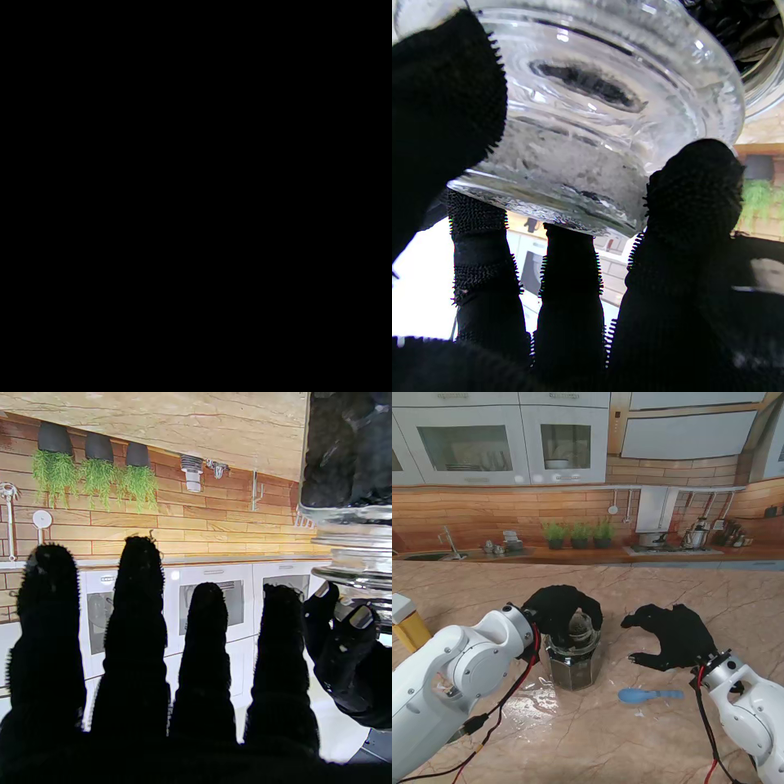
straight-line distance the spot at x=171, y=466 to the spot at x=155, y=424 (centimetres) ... 28
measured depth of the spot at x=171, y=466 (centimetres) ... 66
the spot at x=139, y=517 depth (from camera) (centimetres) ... 62
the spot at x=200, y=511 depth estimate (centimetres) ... 72
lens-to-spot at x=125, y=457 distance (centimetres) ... 59
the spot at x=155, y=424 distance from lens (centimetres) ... 39
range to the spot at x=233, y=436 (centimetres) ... 44
